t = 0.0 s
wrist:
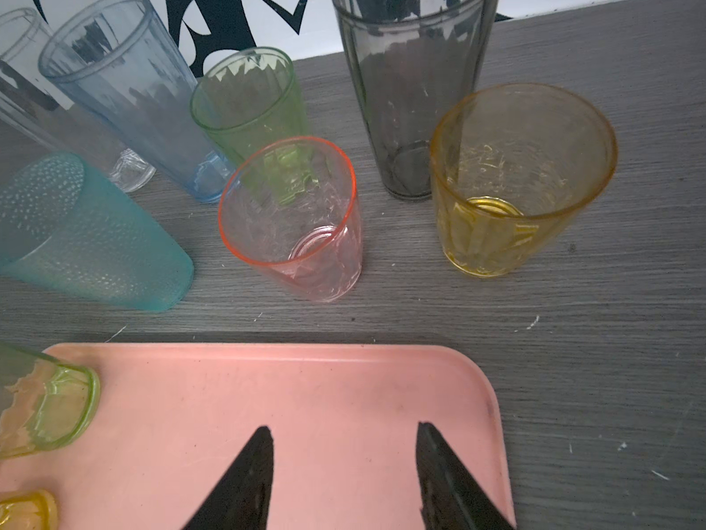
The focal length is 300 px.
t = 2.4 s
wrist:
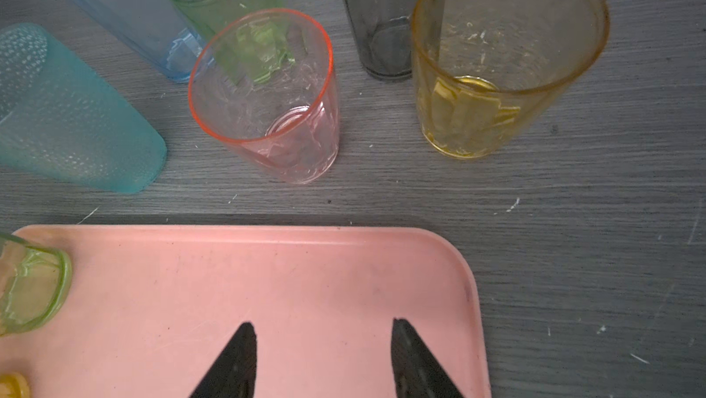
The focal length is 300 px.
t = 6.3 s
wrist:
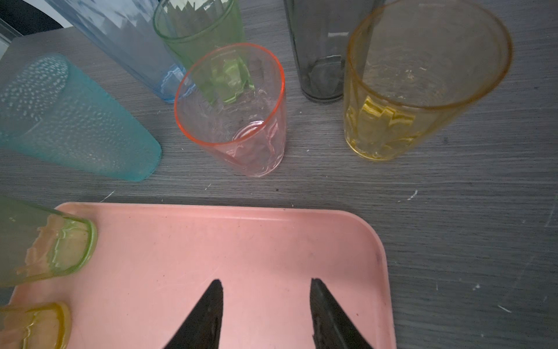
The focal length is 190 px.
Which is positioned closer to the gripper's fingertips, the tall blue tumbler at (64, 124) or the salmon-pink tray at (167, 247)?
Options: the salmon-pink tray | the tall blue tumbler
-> the salmon-pink tray
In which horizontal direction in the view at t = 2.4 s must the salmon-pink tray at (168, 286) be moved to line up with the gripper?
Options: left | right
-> right
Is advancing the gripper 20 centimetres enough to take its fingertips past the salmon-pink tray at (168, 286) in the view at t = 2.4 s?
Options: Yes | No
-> Yes
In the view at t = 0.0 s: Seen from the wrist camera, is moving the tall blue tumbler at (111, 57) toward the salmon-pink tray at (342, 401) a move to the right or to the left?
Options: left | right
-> right
